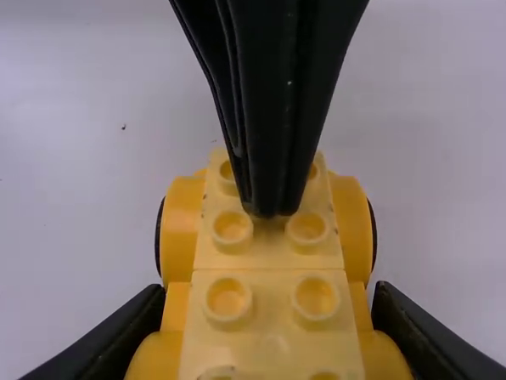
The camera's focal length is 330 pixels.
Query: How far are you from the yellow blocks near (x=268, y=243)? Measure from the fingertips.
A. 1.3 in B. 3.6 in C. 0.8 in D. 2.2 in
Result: A. 1.3 in
